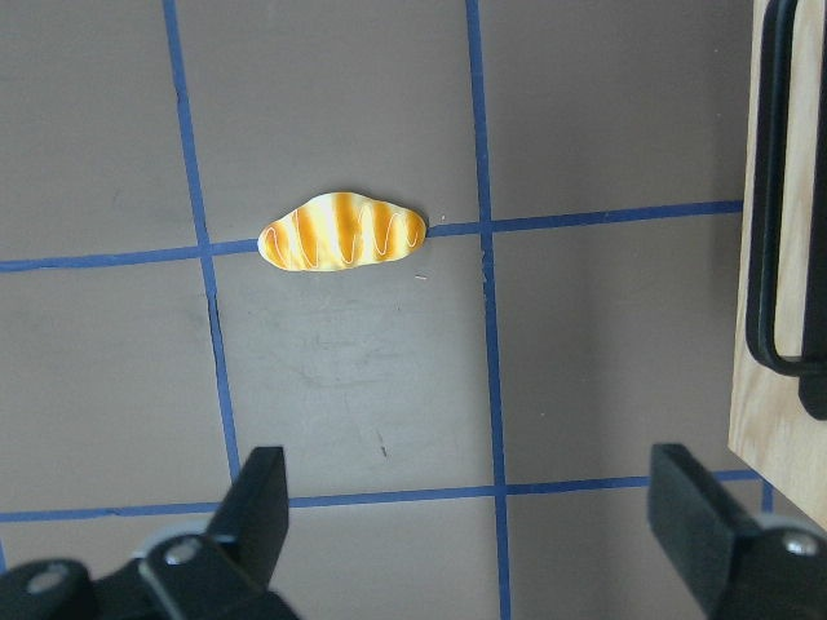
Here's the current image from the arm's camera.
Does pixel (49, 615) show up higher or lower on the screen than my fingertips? lower
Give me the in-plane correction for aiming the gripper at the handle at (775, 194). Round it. 14 cm to the right, 7 cm up
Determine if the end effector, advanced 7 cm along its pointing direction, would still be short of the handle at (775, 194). yes
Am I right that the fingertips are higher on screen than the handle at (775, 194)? no
